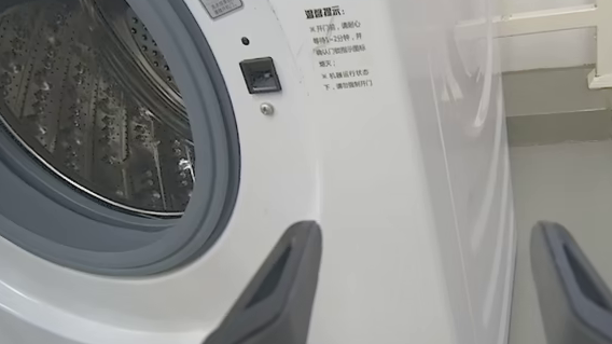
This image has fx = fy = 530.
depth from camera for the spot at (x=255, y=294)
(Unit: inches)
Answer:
3.4
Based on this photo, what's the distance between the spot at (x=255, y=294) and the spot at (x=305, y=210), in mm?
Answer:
280
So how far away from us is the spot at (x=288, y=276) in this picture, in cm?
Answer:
8.8
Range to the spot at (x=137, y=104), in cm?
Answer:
72.6
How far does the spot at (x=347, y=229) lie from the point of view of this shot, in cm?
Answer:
34.2
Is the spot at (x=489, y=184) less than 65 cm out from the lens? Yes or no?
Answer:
yes
